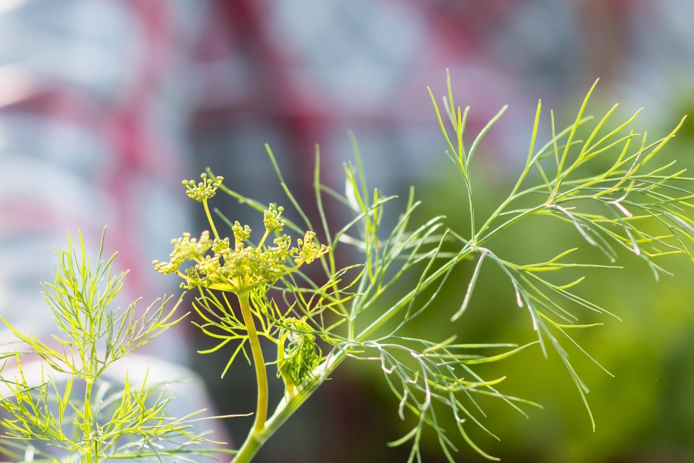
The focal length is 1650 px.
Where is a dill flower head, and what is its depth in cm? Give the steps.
Location: (237, 251)
Edges: (155, 261), (323, 252)
Apparent size = √((323 − 155)² + (261 − 252)²) = 168 px
True size ≈ 4.3 cm
Depth = focal length × true size / apparent size = 1650 × 4.3 / 168 = 42.2 cm
